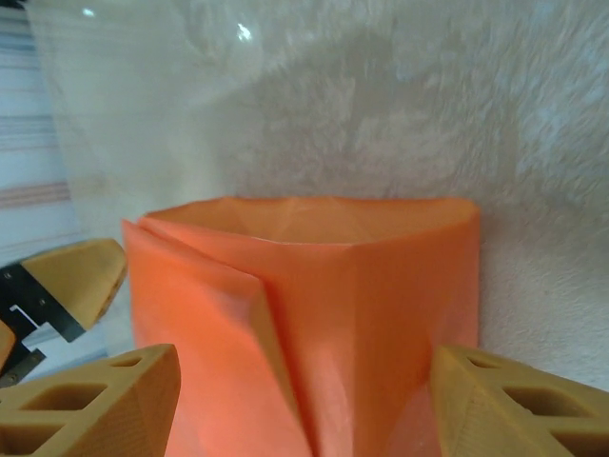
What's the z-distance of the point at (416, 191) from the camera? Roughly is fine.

Its depth is about 0.13 meters.

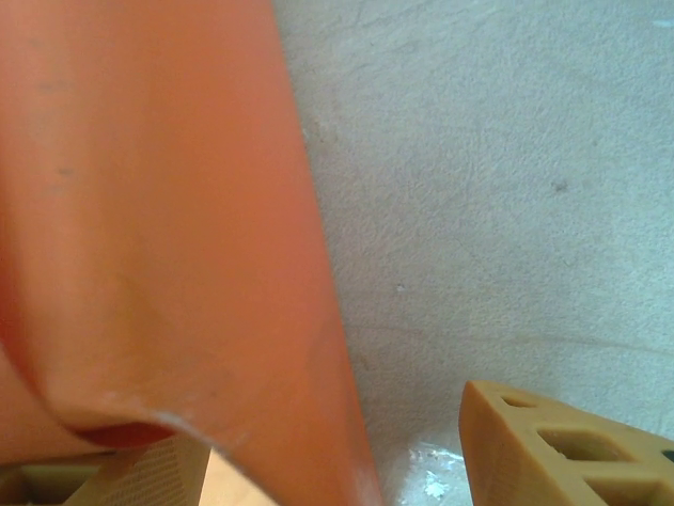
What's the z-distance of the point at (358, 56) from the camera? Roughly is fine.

Its depth is about 0.10 meters.

